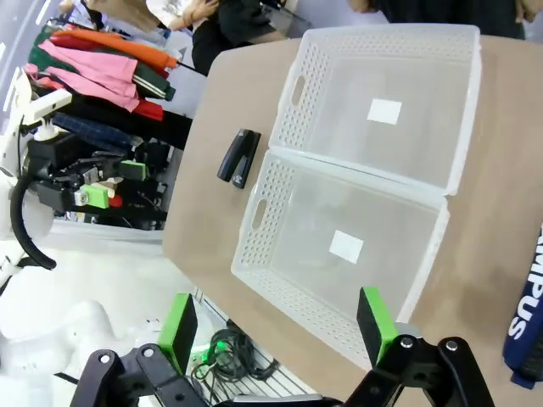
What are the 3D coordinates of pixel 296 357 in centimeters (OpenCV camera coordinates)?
(3.5, 24.4, 46.9)

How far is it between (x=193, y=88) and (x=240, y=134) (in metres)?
1.780

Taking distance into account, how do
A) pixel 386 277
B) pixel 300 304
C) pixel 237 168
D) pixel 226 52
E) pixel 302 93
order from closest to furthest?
pixel 386 277
pixel 300 304
pixel 302 93
pixel 237 168
pixel 226 52

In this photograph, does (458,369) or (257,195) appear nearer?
(458,369)

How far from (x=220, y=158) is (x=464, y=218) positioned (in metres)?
0.516

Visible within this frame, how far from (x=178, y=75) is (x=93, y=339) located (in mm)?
1960

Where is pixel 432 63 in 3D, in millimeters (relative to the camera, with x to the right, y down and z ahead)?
(225, -210, 366)

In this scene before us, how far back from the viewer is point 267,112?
589 mm

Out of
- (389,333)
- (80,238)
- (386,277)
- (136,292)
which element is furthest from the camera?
(136,292)

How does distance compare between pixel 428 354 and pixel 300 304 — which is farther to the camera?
pixel 300 304

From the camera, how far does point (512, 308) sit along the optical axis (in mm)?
264

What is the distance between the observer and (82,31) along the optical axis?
46.49 inches

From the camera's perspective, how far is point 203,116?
0.756 m

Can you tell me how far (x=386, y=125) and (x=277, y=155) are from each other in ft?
0.572

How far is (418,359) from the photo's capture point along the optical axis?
0.272ft

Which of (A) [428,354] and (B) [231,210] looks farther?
(B) [231,210]

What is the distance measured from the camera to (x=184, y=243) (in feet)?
2.439

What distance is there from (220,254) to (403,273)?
0.388m

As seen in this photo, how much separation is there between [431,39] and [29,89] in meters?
1.720

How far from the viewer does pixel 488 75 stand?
30.9 cm

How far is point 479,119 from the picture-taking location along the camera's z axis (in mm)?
318

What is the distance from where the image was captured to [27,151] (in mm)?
326

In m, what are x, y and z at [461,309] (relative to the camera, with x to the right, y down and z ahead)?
(0.224, 0.120, 0.309)
